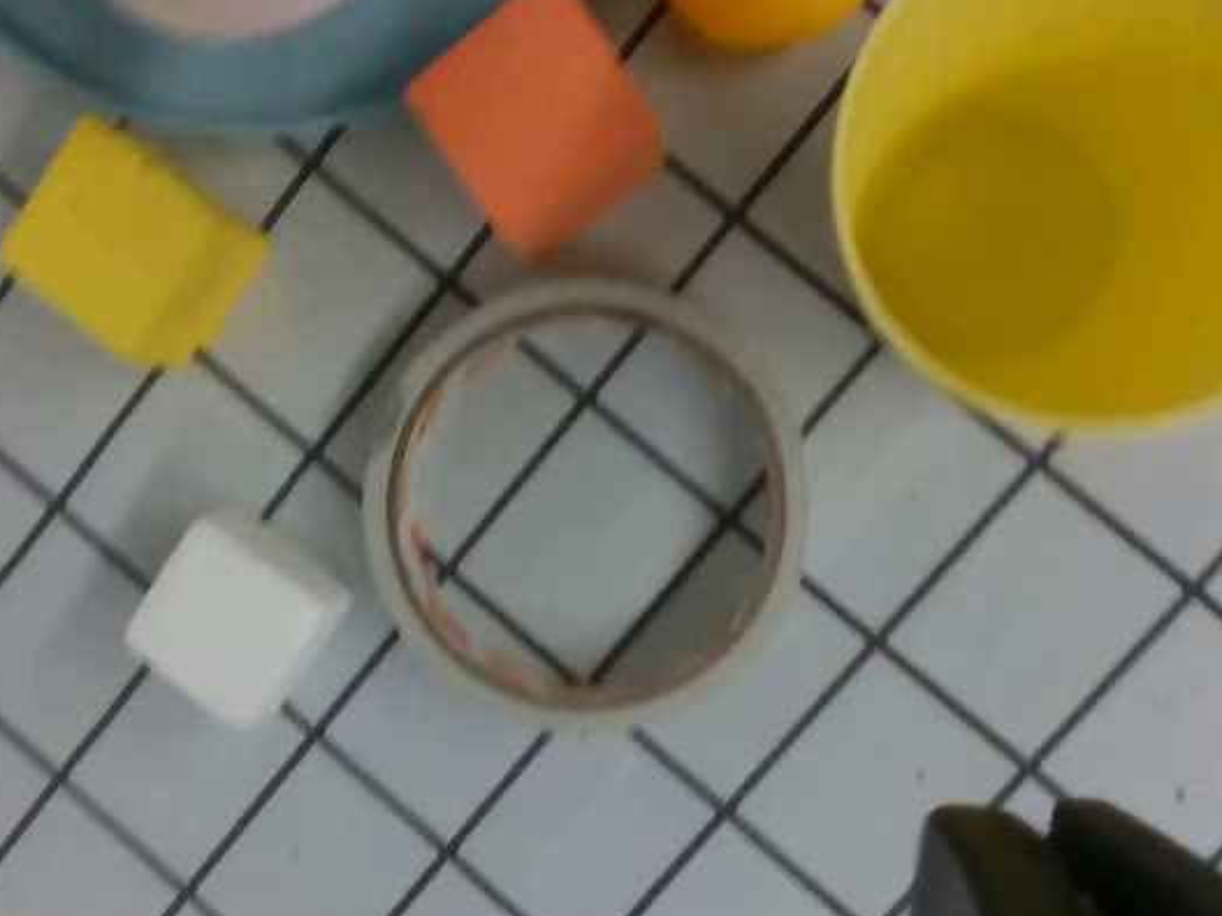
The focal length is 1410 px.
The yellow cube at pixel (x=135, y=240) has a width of 46 millimetres.
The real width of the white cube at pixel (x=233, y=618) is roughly 39 millimetres.
